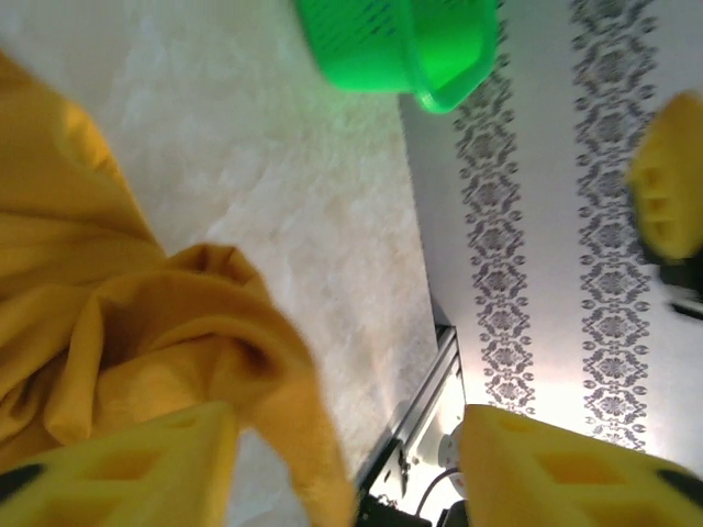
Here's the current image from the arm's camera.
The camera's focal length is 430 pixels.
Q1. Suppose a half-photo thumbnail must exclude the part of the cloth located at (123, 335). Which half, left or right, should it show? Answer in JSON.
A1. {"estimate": "right"}

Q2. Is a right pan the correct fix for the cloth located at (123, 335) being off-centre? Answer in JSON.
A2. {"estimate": "no"}

